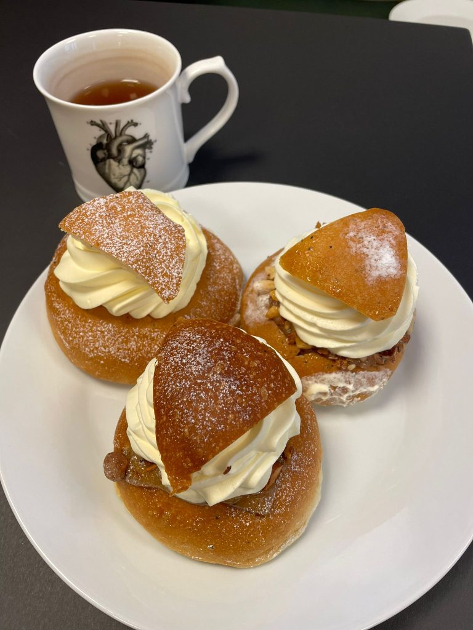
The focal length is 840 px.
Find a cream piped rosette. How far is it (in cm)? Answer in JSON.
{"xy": [229, 461], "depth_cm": 38.3}
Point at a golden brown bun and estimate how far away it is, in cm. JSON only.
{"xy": [227, 520], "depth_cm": 40.5}
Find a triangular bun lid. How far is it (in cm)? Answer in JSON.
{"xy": [211, 392], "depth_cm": 36.7}
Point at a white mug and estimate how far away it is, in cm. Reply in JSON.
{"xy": [129, 123], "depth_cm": 49.8}
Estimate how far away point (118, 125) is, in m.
0.50
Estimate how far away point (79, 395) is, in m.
0.48
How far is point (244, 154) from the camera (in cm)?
63.5
